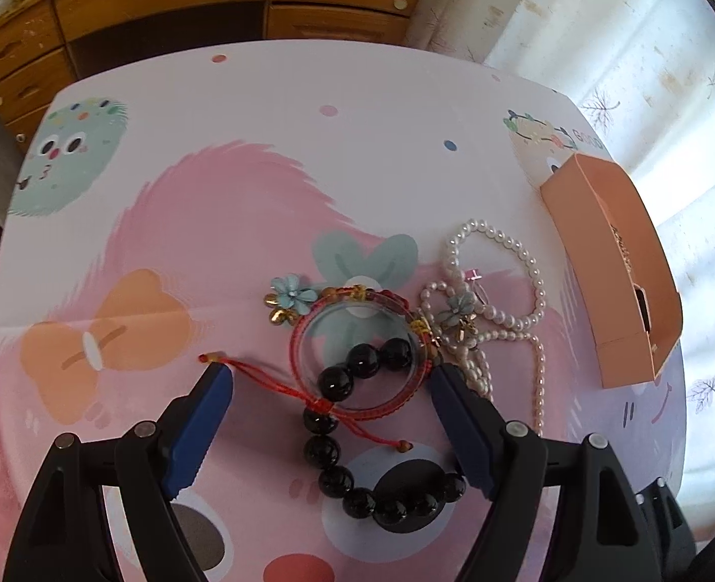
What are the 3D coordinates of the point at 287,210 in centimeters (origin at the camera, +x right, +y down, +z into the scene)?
(-3.7, -4.3, 15.7)

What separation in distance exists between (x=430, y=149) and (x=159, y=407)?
225 mm

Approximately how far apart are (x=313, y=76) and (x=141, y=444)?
251 mm

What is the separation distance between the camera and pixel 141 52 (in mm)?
438

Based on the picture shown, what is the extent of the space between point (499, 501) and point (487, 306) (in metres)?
0.128

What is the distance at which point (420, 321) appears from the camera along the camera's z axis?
151 millimetres

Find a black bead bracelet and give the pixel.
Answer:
[366,451]

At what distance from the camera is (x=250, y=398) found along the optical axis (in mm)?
126

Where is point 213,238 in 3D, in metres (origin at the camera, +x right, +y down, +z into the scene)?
(-0.072, -0.026, 0.143)

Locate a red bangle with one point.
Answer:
(356, 350)

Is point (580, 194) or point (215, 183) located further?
point (580, 194)

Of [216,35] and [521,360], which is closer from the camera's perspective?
[521,360]

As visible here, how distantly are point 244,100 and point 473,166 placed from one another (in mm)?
171

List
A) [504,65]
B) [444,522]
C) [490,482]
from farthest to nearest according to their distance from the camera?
[504,65] > [444,522] > [490,482]

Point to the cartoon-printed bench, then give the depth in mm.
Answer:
(240, 163), 159 mm

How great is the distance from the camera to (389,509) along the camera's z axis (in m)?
0.116

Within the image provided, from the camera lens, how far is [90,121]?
0.466 ft

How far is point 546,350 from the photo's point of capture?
0.173 m

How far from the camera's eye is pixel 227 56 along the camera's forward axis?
7.44 inches

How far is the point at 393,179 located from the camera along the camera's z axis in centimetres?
18.1

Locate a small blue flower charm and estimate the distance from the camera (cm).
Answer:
(291, 292), 14.3 cm
